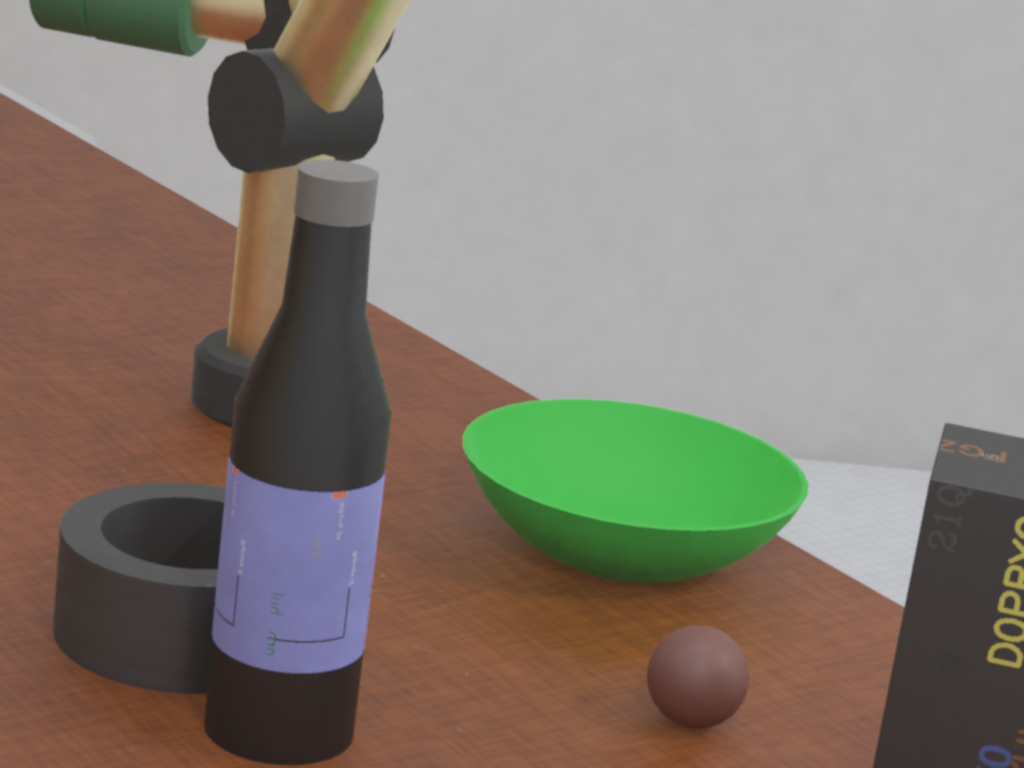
Estimate the camera's range to the bowl at (632, 486). Measure in millimeters. Return JSON.

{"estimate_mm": 1234}

What is the distance between the camera and the ball at (698, 677) (millimeters)? Return JSON.

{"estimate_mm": 988}

How far is the bottle at (303, 494) from where the picture was taken (millimeters)? Return JSON.

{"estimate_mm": 899}

Tell me how far into the scene the point at (723, 425) sits, measured from the camera. Measure in millimeters. Return JSON.

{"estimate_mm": 1235}

